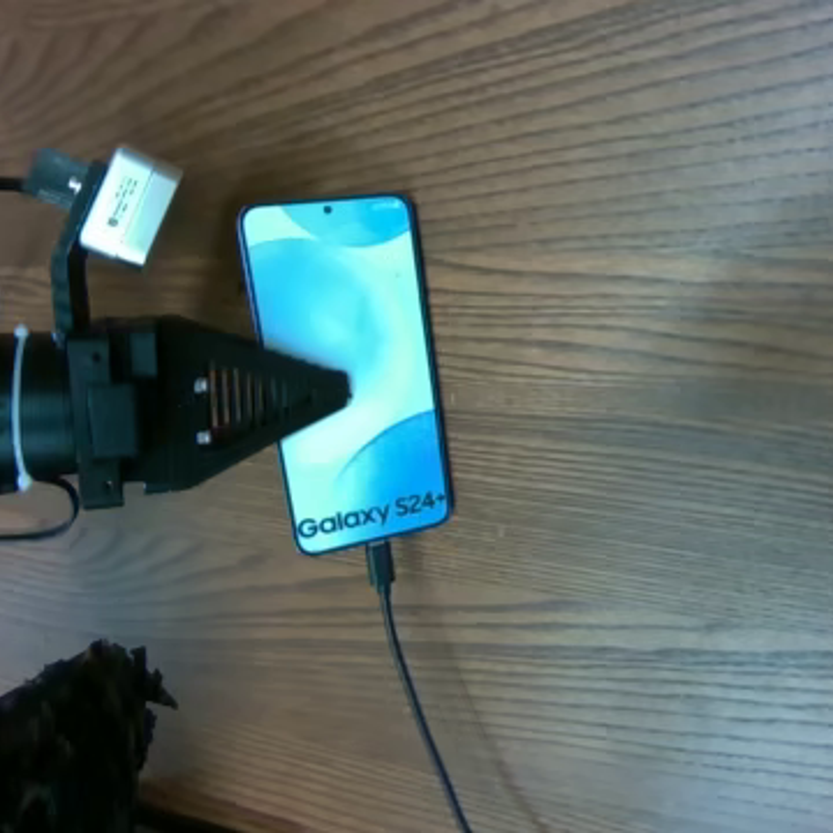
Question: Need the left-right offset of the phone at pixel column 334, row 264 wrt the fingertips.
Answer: The lateral offset of the phone at pixel column 334, row 264 from the gripper fingertips is 87 millimetres to the left.

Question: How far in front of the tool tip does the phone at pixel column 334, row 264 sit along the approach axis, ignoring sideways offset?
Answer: The forward offset of the phone at pixel column 334, row 264 from the gripper's fingertips along the approach axis is 258 millimetres.

